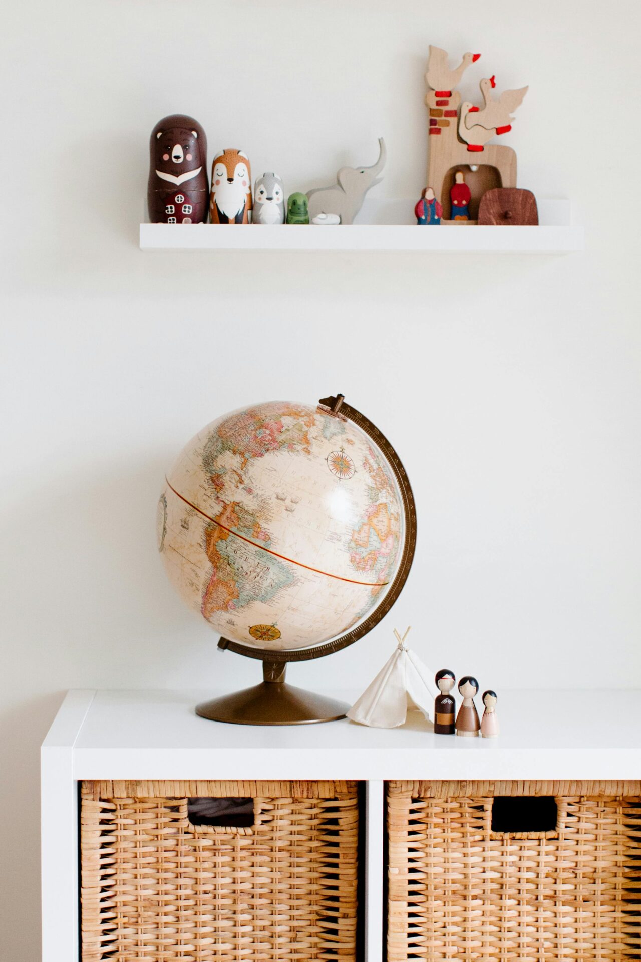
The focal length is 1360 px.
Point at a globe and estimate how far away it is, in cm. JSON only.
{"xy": [283, 524], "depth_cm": 157.0}
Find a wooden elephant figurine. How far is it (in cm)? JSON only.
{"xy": [347, 190], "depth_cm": 182.9}
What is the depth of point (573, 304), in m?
1.896
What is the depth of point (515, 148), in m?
1.888
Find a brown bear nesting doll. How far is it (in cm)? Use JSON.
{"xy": [178, 172], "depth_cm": 176.3}
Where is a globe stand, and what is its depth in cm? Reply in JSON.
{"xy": [274, 663], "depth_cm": 169.7}
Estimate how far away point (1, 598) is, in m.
1.862
